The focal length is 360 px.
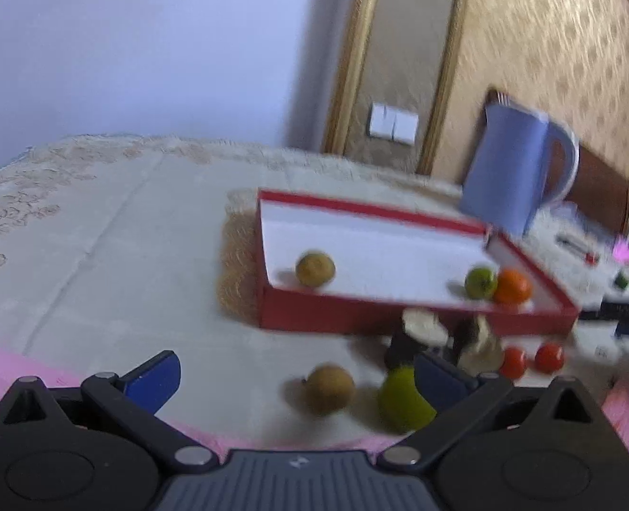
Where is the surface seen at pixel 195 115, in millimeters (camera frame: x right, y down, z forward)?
(-332, -399, 908)

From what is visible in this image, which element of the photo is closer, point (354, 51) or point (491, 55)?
point (354, 51)

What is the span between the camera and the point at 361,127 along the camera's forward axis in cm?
100.3

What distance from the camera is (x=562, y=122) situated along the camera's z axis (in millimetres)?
1345

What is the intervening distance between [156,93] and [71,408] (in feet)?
3.218

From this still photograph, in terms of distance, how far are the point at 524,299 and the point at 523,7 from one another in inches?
56.47

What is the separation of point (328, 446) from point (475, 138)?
1.333 metres

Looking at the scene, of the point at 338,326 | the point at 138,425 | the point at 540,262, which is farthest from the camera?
the point at 540,262

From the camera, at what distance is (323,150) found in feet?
3.278

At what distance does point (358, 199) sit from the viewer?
1.752 ft

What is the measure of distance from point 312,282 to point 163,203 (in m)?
0.215

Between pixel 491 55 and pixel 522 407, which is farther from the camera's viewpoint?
pixel 491 55

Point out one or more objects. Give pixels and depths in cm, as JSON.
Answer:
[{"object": "green pear", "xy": [402, 400], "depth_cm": 16.4}, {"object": "orange", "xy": [513, 286], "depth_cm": 31.0}, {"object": "red tray", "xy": [339, 311], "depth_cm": 22.3}, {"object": "brown fruit", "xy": [315, 268], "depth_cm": 26.9}, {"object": "green tomato", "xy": [481, 281], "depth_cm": 30.7}]

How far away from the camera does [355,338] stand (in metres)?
0.236

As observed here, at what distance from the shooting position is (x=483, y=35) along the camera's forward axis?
1.021 m

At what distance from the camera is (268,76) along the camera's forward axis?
3.051 feet

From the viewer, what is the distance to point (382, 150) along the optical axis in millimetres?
1064

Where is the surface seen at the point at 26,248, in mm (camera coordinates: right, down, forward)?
(-252, -9, 237)
